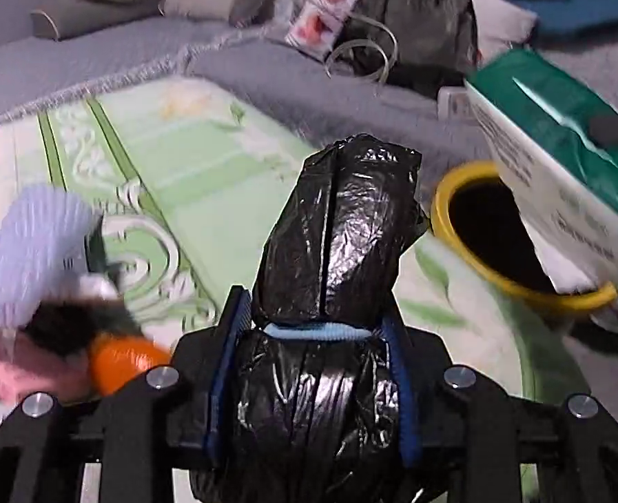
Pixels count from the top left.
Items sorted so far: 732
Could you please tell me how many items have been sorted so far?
So far, 732 items have been sorted.

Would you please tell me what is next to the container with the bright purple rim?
The container's rim is actually yellow rather than purple, and a green and white packet is beside it.

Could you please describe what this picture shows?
A gripper holds a shiny black plastic bundle above a green and white patterned surface, with a yellow-rimmed container, a green and white packet and some small colourful items nearby, and grey upholstery behind.

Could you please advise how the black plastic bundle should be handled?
Please grip it gently but securely around the middle, so that the thin plastic doesn't tear.

For this image, is the spot at pixel (559, 33) less than 68 cm away from the camera?
no

From this vantage point, how far off is the point located at (119, 51)? Tell me briefly.
Approximately 121.5 cm.

